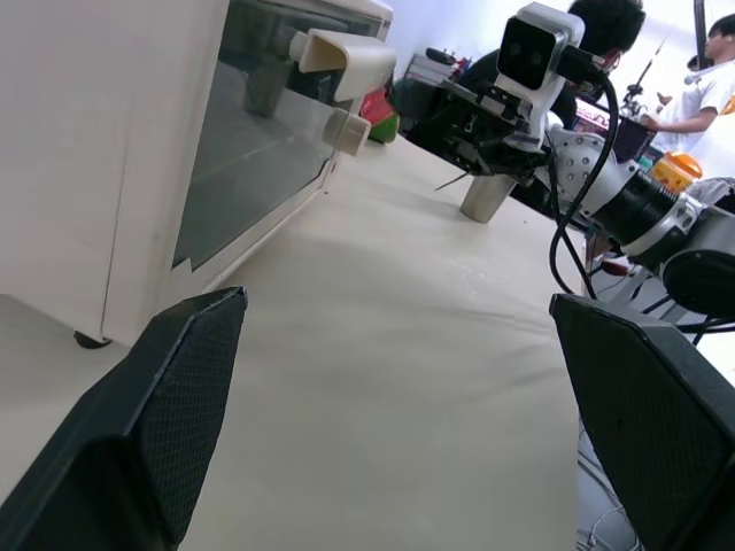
1. Next, the distance between the spot at (539, 82) and the spot at (199, 313). (in cm)
31.2 cm.
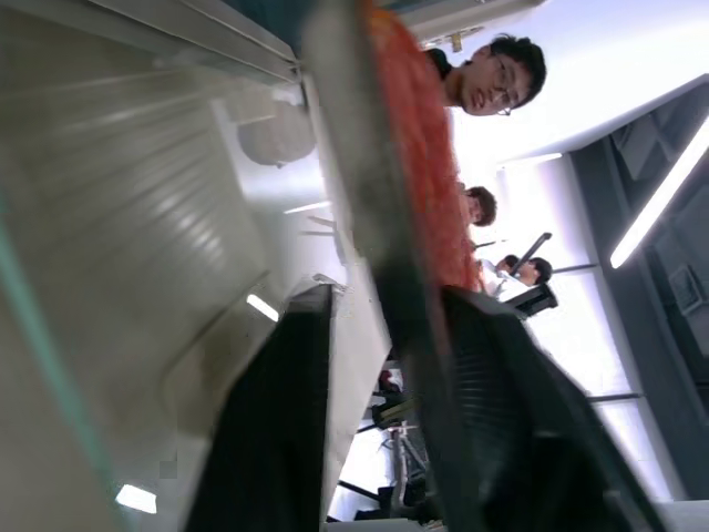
2. Next, the distance between the spot at (484, 355) and the spot at (400, 197). (in cm)
3.0 cm.
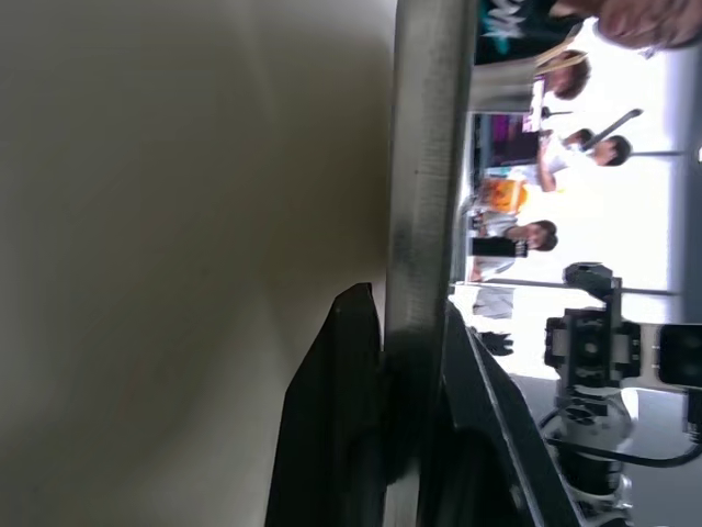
3. Next, the distance between the spot at (383, 392) and the spot at (412, 462). (in cm)
1.2 cm.
